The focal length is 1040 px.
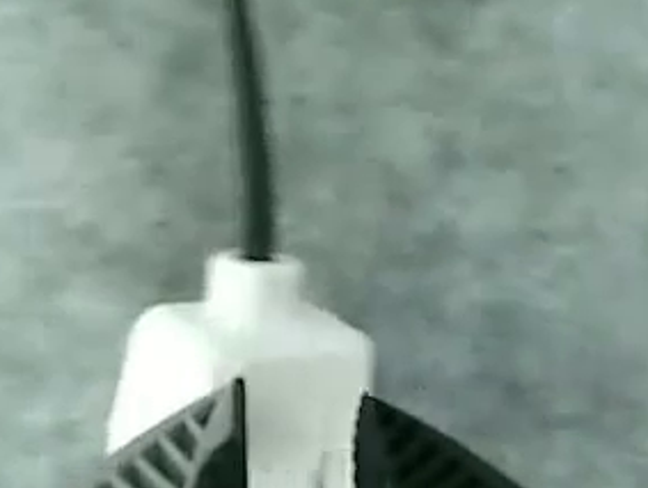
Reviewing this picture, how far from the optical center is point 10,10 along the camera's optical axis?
0.431 ft

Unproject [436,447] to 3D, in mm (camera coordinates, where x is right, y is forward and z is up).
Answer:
(12, 112, -22)

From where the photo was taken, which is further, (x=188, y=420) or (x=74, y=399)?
(x=74, y=399)

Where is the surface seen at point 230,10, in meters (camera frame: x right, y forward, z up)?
(-0.012, 0.130, 0.029)

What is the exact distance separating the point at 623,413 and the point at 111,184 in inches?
2.87

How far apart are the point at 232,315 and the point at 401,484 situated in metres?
0.032

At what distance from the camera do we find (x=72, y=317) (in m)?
0.137

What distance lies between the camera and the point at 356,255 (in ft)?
0.441

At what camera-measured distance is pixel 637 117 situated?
0.427ft

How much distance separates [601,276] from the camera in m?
0.133

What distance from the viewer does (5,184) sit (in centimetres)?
13.5

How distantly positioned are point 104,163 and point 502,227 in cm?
5.2

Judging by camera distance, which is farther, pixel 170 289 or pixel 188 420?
pixel 170 289

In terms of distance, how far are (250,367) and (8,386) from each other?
0.036 m

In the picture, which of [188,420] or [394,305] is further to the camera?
[394,305]

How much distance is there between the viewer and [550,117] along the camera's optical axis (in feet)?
0.428

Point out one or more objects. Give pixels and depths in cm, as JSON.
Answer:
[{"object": "white connector block", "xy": [253, 358], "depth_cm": 12.5}]

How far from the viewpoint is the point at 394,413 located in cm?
11.8
